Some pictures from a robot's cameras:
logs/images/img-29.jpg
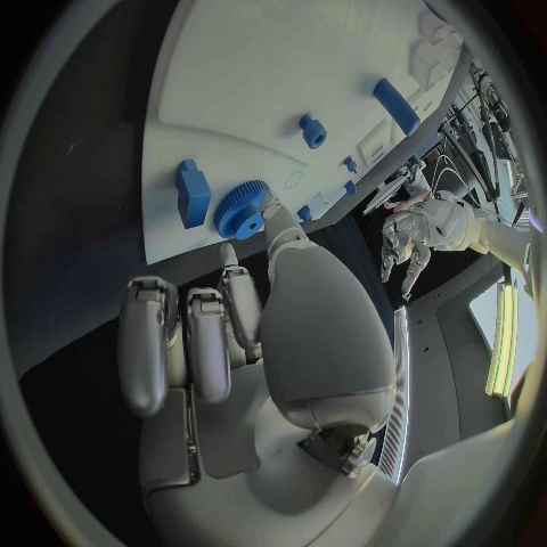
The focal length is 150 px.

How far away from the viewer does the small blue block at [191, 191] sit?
6.5 centimeters
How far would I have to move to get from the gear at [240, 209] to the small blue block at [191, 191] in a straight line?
6.4 centimeters
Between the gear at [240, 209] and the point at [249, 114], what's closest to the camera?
The point at [249, 114]
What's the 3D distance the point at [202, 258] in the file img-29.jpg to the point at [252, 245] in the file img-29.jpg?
11.6 centimeters
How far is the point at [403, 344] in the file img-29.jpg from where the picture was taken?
158.7 centimeters
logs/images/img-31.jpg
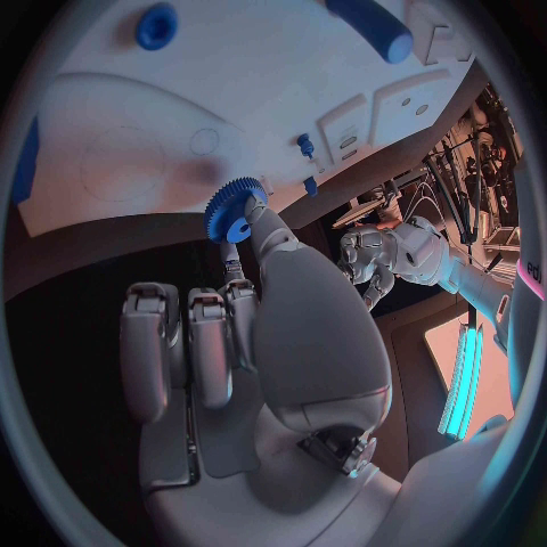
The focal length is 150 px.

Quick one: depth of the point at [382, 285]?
21.4 centimeters
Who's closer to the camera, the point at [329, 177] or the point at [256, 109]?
The point at [256, 109]
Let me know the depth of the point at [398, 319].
199.5 centimeters
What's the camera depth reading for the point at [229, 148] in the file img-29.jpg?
8.2 centimeters
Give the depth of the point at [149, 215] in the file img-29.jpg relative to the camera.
8.3 centimeters
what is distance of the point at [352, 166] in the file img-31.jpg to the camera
25.7 centimeters
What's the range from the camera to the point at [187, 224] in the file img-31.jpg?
22.0 centimeters
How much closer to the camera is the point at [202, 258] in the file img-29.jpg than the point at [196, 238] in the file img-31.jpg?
6.2 centimeters
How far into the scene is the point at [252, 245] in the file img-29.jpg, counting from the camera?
30.0 centimeters
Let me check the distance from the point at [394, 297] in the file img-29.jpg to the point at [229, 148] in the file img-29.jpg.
283.8 centimeters
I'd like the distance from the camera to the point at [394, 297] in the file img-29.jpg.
200.4 centimeters
